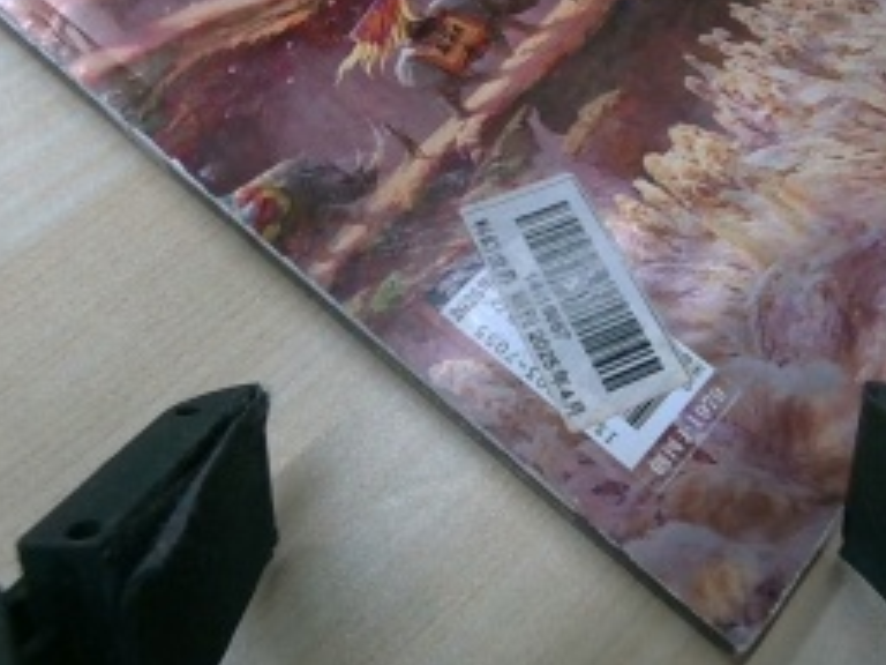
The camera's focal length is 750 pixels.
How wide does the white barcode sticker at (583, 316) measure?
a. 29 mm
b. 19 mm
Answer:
b.
